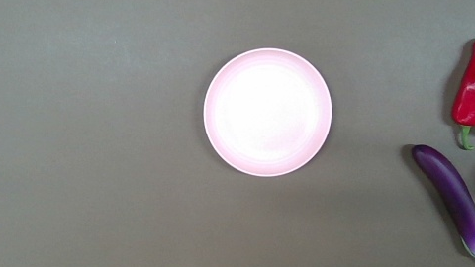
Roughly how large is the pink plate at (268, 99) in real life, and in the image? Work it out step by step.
Actual size ~ 19.6 cm
Edges: (267, 48), (267, 175)
Size in pixels = 175 - 48 = 127 px
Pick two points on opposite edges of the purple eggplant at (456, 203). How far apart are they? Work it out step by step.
Actual size ~ 3.8 cm
Edges: (448, 208), (470, 195)
Size in pixels = sqrt((470 - 448)**2 + (208 - 195)**2) = 26 px
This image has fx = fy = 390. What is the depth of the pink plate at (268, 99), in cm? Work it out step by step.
Depth = focal length * actual size / size in pixels = 390 * 19.6 / 127 = 60.2 cm
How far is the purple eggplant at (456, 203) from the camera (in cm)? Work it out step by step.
Depth = focal length * actual size / size in pixels = 390 * 3.8 / 26 = 57.0 cm
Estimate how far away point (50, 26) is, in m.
0.603
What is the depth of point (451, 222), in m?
0.646
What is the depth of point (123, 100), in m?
0.621
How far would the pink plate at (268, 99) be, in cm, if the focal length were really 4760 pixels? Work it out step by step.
Depth = focal length * actual size / size in pixels = 4760 * 19.6 / 127 = 734.6 cm
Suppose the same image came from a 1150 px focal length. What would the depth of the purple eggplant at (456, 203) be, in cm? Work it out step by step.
Depth = focal length * actual size / size in pixels = 1150 * 3.8 / 26 = 168.1 cm
